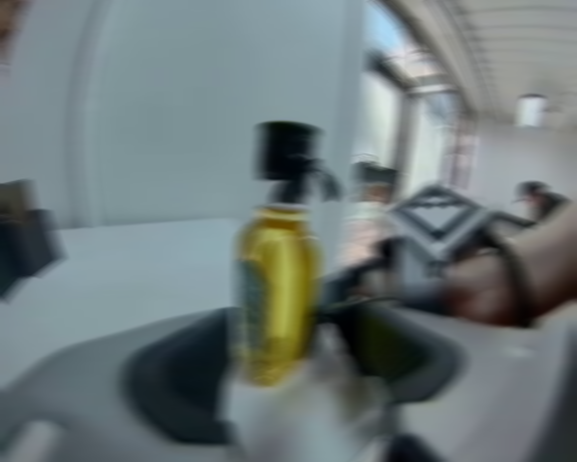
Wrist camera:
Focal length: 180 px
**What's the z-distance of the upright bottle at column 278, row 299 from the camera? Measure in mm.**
About 108 mm

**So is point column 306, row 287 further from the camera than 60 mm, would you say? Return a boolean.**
True

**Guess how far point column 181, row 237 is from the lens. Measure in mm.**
About 396 mm

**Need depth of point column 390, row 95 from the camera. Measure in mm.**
About 1033 mm

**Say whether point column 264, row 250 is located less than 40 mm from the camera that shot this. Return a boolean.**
False

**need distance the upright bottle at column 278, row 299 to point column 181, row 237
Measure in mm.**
About 383 mm

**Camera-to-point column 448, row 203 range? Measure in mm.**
About 111 mm

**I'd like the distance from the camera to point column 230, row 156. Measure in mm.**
About 498 mm

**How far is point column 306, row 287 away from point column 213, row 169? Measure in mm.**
About 492 mm

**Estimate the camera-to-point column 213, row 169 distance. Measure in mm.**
About 490 mm

